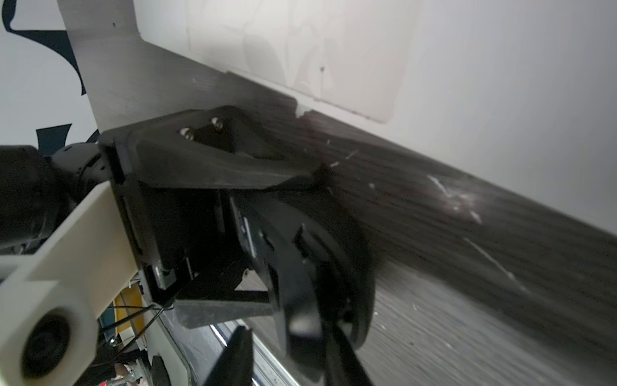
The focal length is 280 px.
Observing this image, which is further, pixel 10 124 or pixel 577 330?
pixel 10 124

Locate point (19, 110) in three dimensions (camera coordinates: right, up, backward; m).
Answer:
(-0.549, 0.146, -0.486)

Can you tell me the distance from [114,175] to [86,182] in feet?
0.194

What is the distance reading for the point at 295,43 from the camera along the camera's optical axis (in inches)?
4.17

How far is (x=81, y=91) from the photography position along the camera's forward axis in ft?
1.787

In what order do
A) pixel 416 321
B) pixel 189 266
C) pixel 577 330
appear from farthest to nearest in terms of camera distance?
pixel 189 266
pixel 416 321
pixel 577 330

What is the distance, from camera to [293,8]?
10.1cm

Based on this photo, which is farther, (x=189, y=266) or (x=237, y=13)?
(x=189, y=266)

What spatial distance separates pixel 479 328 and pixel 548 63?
7.9 centimetres

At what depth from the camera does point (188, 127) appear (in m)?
0.125

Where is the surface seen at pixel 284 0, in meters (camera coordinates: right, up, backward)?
(-0.010, 0.069, -0.102)

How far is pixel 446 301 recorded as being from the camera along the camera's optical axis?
0.346 feet

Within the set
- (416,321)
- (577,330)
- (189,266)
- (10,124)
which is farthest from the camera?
(10,124)

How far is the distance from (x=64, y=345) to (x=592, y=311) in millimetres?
161

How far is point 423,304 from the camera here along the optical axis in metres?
0.113

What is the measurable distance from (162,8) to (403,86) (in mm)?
168

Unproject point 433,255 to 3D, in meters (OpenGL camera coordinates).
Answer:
(0.044, -0.021, -0.103)

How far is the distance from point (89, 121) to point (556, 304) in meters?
0.755

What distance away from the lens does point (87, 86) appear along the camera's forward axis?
0.471 m

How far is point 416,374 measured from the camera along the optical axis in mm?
128

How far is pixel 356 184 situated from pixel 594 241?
68 mm

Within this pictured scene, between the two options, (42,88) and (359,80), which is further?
(42,88)

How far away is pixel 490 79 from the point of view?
0.069 meters
